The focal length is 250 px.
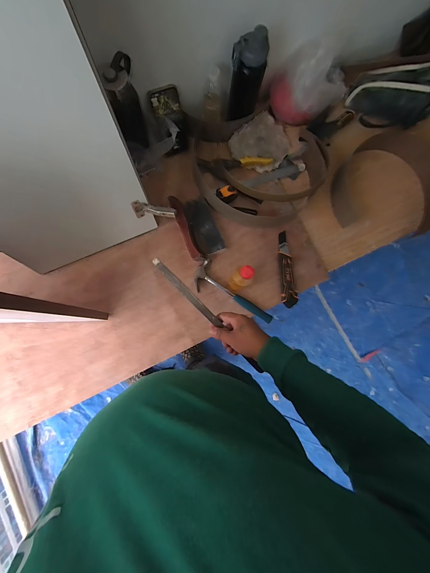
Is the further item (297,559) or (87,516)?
(87,516)

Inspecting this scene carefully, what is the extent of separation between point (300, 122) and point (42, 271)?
0.877 m

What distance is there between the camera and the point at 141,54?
0.561 m

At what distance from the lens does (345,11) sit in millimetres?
681

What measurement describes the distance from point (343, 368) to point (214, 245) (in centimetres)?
110.9

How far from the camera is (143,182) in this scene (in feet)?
2.293

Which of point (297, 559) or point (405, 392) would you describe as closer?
point (297, 559)

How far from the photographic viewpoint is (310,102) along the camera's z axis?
0.715 meters

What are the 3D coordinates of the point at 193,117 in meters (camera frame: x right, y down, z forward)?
(-0.062, -0.478, 0.699)

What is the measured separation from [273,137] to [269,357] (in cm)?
71.8

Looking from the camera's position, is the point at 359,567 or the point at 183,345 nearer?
the point at 359,567

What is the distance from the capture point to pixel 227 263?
729 millimetres

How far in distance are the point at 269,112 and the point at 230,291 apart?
23.27 inches

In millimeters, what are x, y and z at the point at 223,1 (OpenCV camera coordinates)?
(18, -623, 542)

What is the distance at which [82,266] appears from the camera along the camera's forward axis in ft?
2.243

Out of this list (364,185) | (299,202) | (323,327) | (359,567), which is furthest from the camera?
(323,327)

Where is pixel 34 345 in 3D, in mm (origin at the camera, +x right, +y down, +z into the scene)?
(-477, 156, 657)

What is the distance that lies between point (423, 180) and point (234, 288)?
73.1cm

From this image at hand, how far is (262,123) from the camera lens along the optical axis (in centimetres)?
79.6

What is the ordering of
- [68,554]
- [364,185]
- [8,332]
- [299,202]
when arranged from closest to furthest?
[68,554], [8,332], [299,202], [364,185]

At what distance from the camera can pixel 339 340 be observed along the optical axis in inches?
52.71

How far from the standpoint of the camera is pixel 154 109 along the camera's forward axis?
649 millimetres

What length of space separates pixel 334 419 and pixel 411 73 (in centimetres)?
104.4
